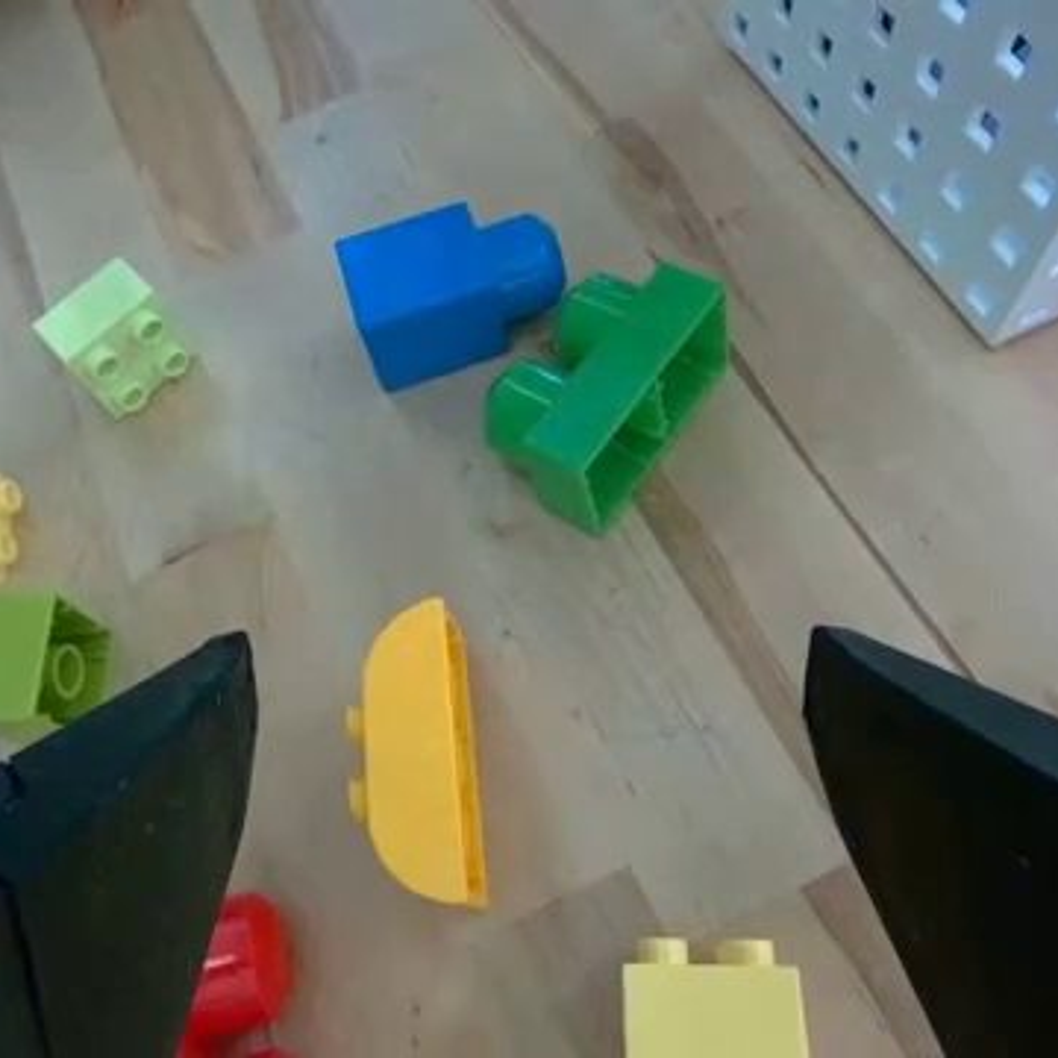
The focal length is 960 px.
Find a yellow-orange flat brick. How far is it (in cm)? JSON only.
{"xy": [415, 750], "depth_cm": 20.0}
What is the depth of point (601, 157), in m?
0.302
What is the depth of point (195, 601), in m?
0.259
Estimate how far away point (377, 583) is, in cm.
25.2
